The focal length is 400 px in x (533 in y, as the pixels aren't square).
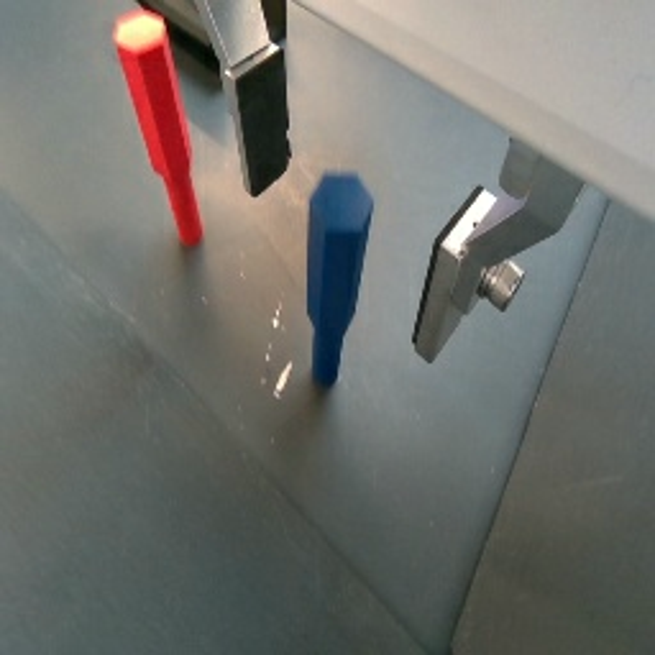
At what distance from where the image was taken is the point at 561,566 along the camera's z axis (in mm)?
158

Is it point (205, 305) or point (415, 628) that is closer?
point (415, 628)

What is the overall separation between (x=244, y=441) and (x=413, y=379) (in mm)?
96

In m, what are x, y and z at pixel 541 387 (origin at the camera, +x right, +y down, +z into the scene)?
(0.126, 0.026, 0.226)

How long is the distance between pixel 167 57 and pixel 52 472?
139mm

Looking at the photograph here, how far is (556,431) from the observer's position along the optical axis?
0.195m

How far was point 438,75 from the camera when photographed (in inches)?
2.85

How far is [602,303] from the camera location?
22.5cm

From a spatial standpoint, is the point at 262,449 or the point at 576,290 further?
the point at 576,290

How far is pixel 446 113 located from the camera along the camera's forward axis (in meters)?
0.316

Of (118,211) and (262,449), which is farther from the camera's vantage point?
(118,211)

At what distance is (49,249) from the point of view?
0.233 meters

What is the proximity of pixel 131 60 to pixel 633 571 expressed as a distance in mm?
248

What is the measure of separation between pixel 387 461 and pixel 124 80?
298 mm

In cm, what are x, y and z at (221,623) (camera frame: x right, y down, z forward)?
(-3.2, 7.2, 12.8)

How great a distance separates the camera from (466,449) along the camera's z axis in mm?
210

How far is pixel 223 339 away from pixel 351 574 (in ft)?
0.384

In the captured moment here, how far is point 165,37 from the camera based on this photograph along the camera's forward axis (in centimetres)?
17.5

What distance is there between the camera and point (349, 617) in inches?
6.20

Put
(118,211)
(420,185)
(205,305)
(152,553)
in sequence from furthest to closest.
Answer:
(420,185) → (118,211) → (205,305) → (152,553)

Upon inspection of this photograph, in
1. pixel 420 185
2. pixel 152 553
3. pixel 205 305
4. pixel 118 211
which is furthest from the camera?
pixel 420 185

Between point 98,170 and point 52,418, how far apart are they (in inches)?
6.78

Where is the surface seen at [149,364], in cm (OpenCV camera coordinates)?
(-8.8, 1.4, 20.4)
